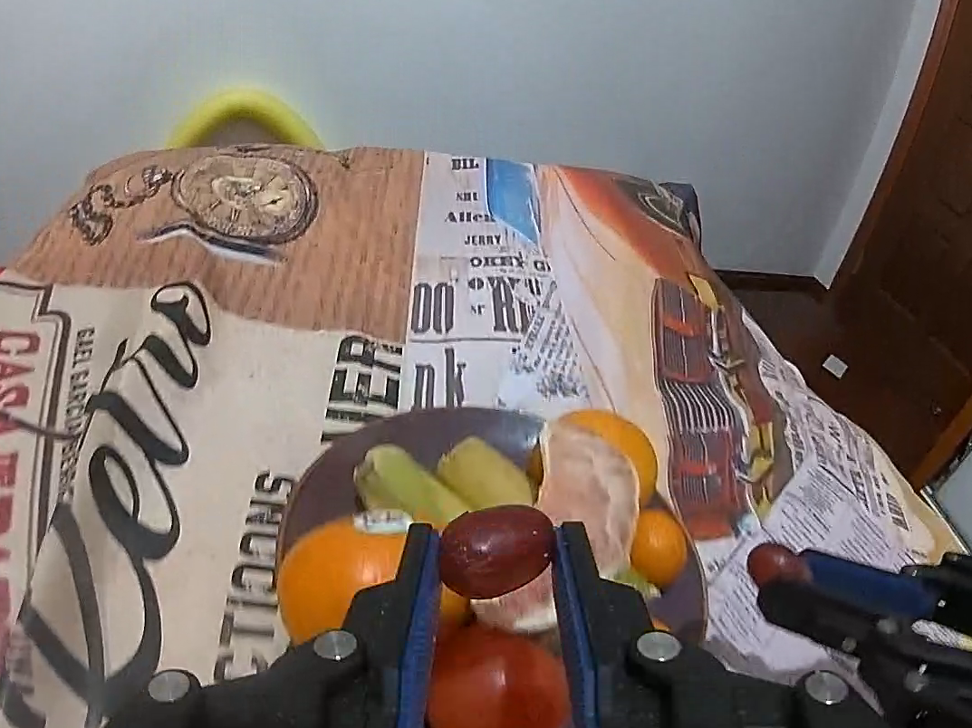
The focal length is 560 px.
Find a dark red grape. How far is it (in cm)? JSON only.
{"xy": [497, 563], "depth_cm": 11.5}
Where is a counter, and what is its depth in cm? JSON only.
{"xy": [138, 378], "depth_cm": 25.2}
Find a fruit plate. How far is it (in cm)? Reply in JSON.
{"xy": [310, 491], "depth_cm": 23.9}
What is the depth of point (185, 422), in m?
0.27
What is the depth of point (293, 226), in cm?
41.7
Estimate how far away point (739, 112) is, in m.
1.40
